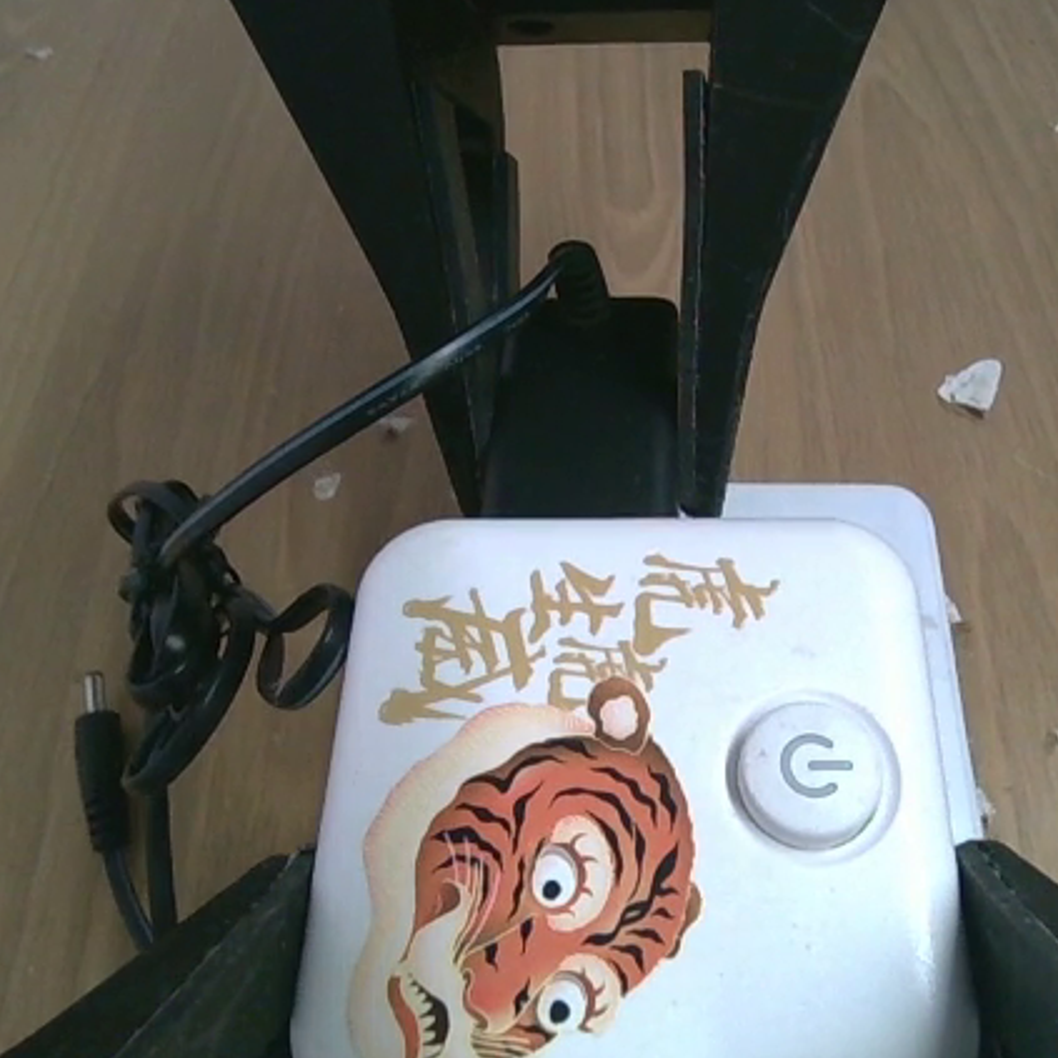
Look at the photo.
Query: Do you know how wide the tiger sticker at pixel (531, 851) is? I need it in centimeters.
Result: 2.9 cm
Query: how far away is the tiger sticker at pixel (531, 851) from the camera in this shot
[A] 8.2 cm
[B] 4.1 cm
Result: [A] 8.2 cm
